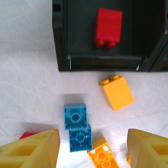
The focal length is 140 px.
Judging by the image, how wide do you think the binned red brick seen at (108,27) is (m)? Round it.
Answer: 0.03 metres, roughly.
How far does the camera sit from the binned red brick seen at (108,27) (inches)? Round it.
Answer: Somewhere near 7 inches.
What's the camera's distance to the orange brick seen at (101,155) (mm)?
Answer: 198 millimetres or so.
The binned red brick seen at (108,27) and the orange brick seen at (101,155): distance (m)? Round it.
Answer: 0.18 metres
